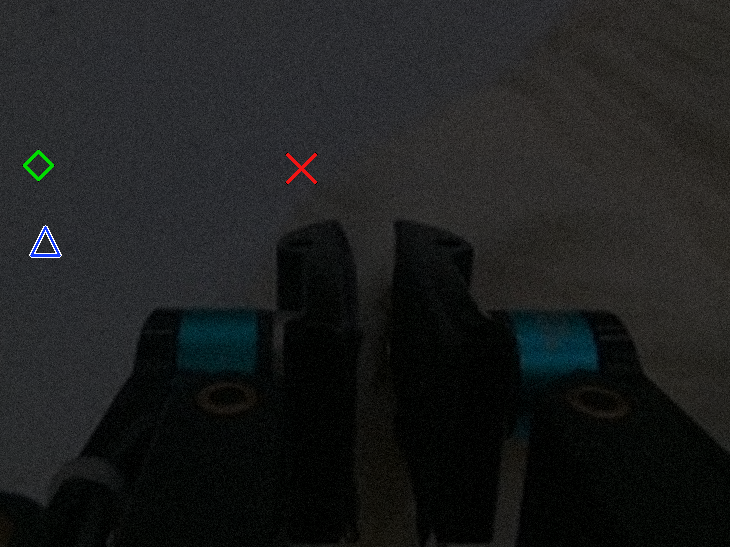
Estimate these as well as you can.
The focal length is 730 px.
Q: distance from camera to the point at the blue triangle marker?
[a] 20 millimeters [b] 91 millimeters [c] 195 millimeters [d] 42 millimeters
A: [c]
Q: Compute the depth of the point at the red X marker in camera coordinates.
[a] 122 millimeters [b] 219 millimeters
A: [b]
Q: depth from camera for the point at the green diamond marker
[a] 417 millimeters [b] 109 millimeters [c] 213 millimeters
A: [c]
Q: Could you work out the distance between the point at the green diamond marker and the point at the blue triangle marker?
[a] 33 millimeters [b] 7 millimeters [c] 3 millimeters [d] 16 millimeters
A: [a]
